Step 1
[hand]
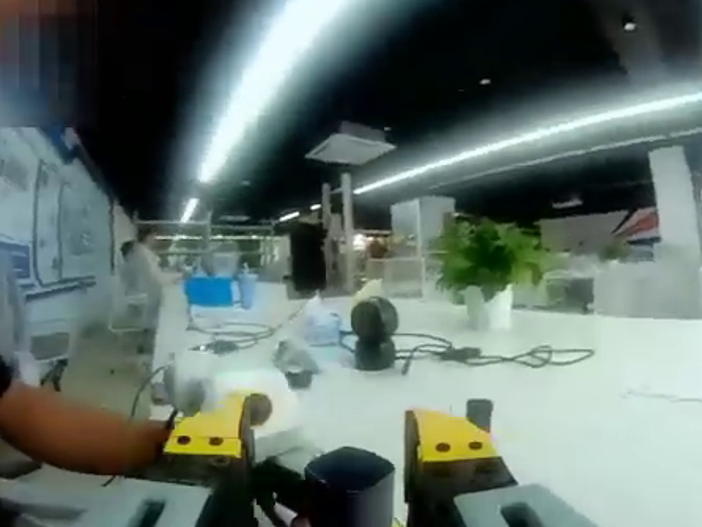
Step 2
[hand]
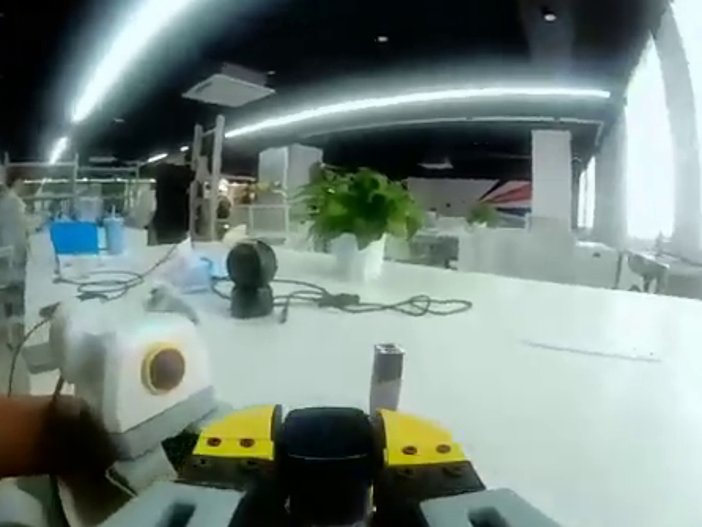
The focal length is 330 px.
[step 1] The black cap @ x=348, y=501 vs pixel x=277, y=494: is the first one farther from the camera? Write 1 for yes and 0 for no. 0
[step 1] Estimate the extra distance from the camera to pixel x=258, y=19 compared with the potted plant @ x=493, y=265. 1.077 m
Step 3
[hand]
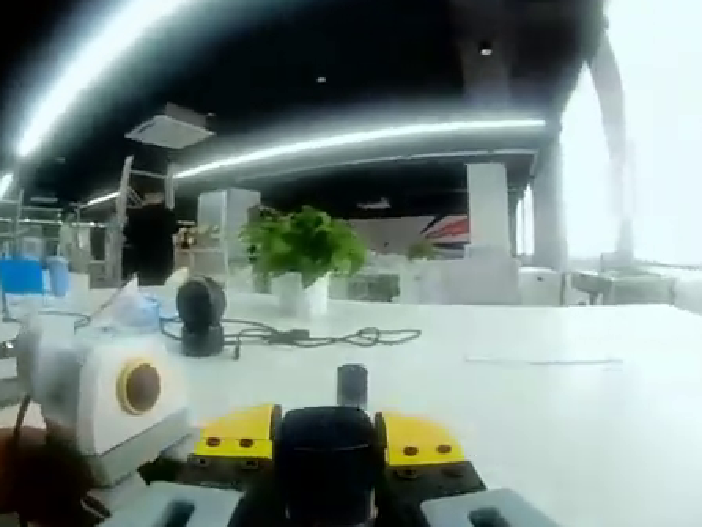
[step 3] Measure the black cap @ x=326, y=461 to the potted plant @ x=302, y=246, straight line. 0.818 m
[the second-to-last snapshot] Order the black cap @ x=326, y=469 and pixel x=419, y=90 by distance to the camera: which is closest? The black cap @ x=326, y=469
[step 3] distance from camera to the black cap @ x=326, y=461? 0.083 m
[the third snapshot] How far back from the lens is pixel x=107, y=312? 0.651 m
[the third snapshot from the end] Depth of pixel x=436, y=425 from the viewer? 0.089 m
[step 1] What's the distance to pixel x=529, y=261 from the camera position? 0.809 m
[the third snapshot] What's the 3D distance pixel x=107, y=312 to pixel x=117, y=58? 2.862 m
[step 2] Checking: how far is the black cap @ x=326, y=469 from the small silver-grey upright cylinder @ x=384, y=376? 0.199 m
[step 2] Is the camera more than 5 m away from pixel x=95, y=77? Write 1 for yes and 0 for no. 0
